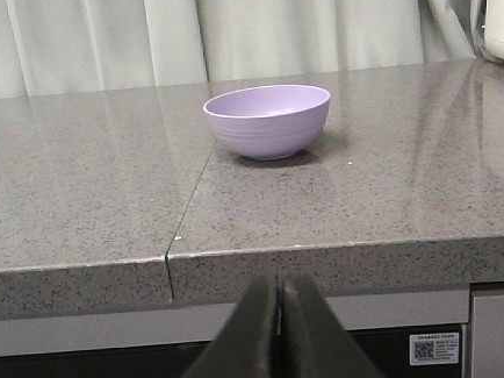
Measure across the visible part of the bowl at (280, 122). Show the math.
True size ≈ 11.4 cm
Opposite edges: (209, 122), (324, 122)
Size in pixels = 324 - 209 = 115 px
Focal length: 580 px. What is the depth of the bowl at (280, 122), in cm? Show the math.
Distance = focal length · true size / size in pixels = 580 · 11.4 / 115 = 57.5 cm
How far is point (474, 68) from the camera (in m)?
0.92
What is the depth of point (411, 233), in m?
0.42
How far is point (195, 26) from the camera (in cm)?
98.5
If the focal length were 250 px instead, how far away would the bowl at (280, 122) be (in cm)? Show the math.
Distance = focal length · true size / size in pixels = 250 · 11.4 / 115 = 24.8 cm
